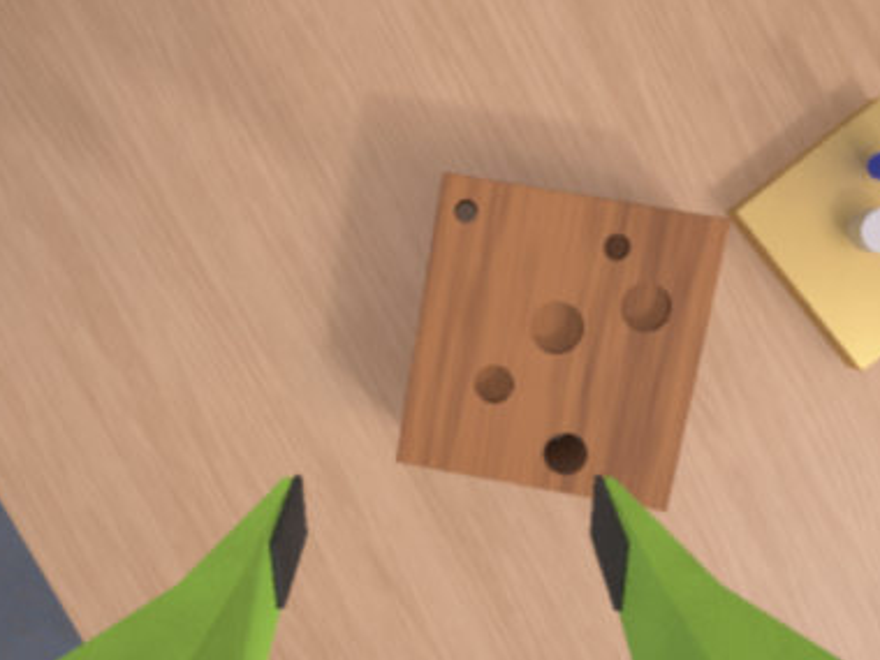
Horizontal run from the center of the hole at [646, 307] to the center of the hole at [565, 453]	6 cm
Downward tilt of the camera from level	80°
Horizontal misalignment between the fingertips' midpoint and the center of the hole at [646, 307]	7 cm
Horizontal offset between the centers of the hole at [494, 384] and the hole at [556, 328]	3 cm
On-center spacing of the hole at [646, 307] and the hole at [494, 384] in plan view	6 cm
